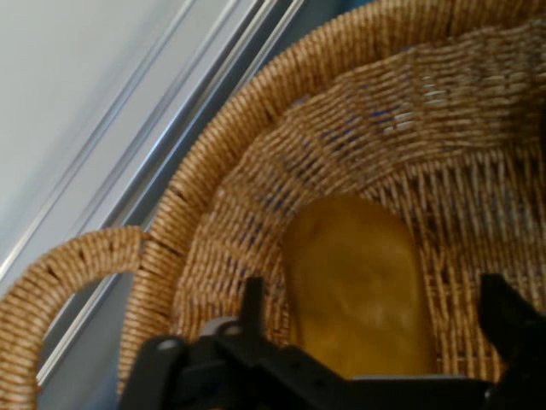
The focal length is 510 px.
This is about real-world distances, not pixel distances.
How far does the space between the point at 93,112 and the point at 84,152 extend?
3.0cm

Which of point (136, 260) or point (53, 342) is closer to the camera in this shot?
point (136, 260)

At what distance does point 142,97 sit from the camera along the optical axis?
34.3 centimetres

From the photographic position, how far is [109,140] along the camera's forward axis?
34.3 cm

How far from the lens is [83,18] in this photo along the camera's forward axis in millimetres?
359

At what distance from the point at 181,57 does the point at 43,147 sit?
0.115 metres

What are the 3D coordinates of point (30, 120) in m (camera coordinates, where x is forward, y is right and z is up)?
(0.358, -0.167, 0.057)

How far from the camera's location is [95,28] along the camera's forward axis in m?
0.362

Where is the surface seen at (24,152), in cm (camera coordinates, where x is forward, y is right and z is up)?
(35.9, -17.1, 3.6)

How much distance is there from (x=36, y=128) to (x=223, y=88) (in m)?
0.137

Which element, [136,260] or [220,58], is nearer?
[136,260]

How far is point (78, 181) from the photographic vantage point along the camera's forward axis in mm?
343

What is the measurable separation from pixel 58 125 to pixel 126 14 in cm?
9.1

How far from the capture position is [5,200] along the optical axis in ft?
1.175

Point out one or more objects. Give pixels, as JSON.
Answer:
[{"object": "yellow-brown fruit", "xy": [357, 283]}]

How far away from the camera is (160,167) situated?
328mm

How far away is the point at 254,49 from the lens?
1.073ft
